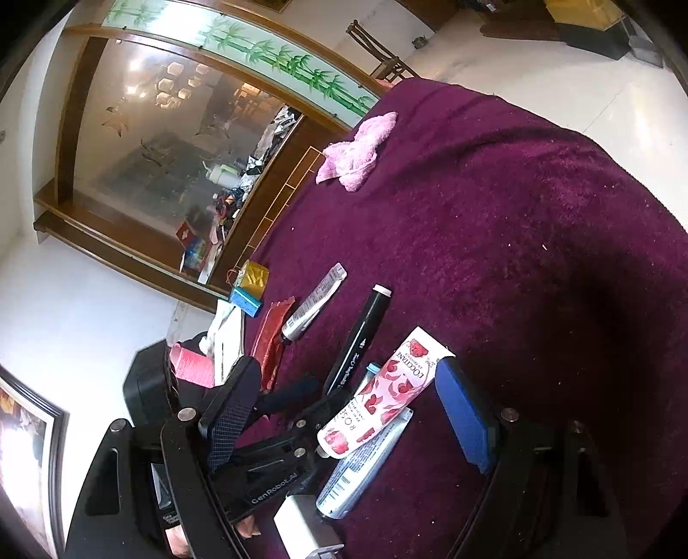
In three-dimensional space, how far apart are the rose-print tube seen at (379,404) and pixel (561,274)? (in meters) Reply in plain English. My estimate is 0.120 metres.
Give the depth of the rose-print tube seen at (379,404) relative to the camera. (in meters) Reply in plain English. Roughly 0.137 metres.
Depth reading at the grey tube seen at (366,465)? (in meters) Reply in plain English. 0.134 metres.
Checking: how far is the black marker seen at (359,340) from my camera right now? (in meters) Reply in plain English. About 0.195 metres from the camera.
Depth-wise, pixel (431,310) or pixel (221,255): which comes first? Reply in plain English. That would be pixel (431,310).
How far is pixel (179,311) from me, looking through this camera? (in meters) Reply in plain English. Somewhere near 1.780 metres.
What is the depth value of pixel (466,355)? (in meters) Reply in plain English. It's 0.130 metres away.
